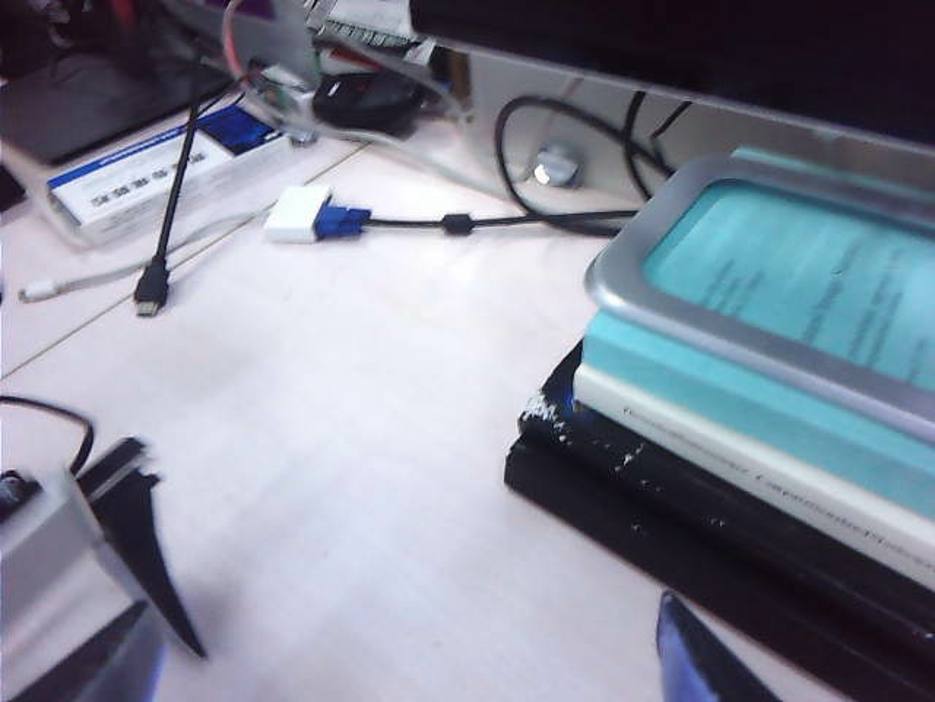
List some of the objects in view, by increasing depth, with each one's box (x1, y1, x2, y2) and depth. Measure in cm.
black monitor: [411, 0, 935, 148], 22.9 cm
black USB cable: [133, 53, 202, 317], 47.1 cm
black monitor: [0, 0, 231, 164], 73.6 cm

